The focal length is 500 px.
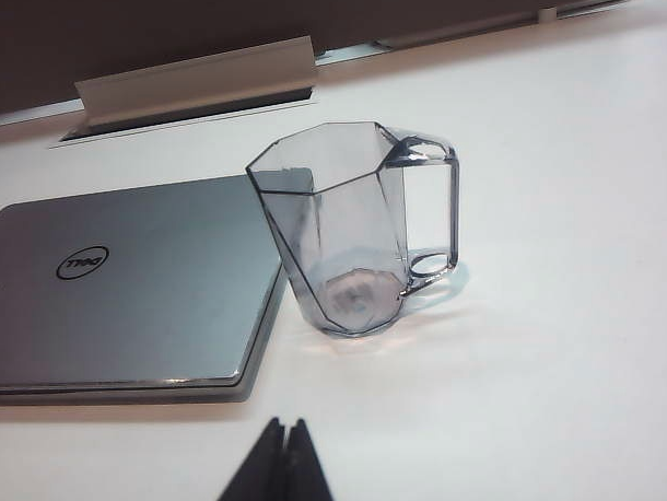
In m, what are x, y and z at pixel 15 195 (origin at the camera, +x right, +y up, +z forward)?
(-0.376, 0.065, 0.592)

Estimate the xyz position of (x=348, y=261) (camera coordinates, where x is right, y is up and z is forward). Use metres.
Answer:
(0.008, -0.006, 0.258)

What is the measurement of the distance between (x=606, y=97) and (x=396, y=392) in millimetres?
381

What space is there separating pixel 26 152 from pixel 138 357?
582 mm

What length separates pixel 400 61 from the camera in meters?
0.69

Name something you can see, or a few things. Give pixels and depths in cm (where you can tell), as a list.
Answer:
- closed laptop [123,286]: 34.9 cm
- water cup [351,242]

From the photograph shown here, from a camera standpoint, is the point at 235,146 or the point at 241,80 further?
the point at 241,80

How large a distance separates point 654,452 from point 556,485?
44 mm

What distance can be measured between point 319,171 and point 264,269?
79mm

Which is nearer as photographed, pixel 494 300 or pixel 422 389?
pixel 422 389

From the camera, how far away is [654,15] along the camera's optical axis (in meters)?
0.63

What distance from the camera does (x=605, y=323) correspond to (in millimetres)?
262

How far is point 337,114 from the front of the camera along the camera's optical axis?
58.2 cm

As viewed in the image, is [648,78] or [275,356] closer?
[275,356]

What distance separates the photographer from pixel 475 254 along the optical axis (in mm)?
328

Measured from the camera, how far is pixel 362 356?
0.28 meters

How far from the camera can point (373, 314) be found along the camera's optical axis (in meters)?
0.28

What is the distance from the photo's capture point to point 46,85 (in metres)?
0.81
